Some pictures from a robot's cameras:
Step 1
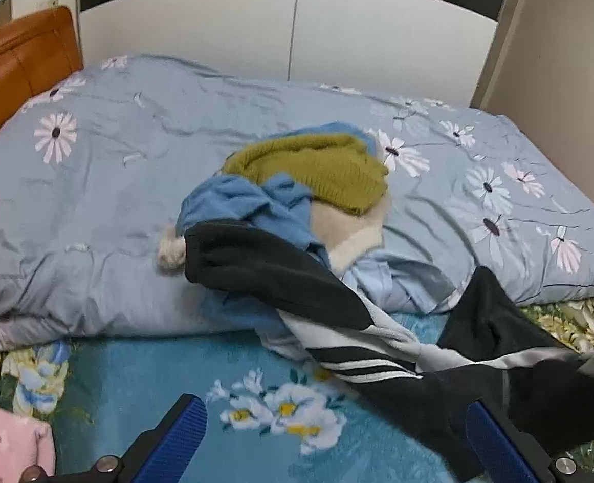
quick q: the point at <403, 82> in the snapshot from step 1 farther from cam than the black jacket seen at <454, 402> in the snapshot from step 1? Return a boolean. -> True
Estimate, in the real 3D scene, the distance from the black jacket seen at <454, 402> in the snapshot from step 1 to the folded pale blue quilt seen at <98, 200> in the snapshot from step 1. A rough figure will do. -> ~78 cm.
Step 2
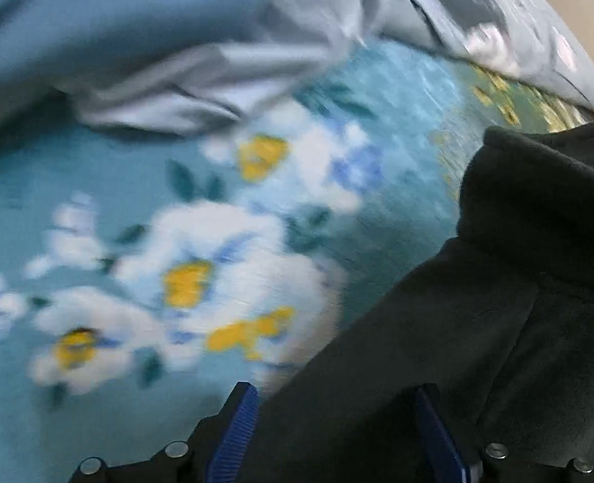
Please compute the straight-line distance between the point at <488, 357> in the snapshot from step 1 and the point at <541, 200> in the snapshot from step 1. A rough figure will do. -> ~59 cm.
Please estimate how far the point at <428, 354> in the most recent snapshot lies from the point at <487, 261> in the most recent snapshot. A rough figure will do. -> ~5 cm.
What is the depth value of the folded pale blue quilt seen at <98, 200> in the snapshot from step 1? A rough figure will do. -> ~61 cm.
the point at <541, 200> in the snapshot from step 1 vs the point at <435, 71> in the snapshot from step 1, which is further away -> The point at <435, 71> in the snapshot from step 1.
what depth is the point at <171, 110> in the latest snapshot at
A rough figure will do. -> ~14 cm.
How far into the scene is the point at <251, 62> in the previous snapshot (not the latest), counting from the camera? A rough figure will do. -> ~131 cm.
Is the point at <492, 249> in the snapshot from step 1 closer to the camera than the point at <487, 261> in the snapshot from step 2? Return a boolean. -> False
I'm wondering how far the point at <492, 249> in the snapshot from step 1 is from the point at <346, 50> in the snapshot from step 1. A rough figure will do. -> ~122 cm.
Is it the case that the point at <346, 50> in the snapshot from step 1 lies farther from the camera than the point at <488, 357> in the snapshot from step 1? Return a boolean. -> True
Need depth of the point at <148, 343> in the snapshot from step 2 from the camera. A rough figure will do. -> ~12 cm.
